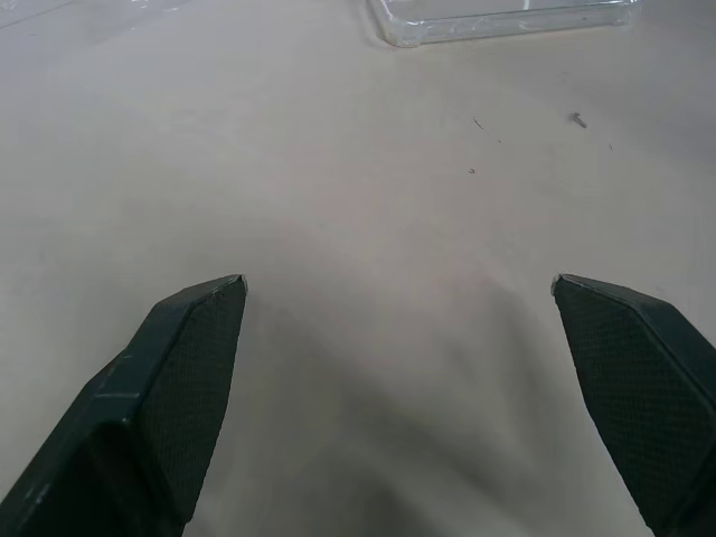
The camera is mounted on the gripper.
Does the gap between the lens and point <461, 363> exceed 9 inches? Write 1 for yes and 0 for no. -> 0
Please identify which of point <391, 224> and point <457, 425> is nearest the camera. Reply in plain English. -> Between point <391, 224> and point <457, 425>, the one that comes first in depth is point <457, 425>.
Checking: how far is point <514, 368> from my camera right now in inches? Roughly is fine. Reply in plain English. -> From the viewpoint of this photo, point <514, 368> is 4 inches away.
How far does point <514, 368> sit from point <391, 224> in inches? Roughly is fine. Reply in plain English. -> The vector from point <391, 224> to point <514, 368> has a length of 2 inches.
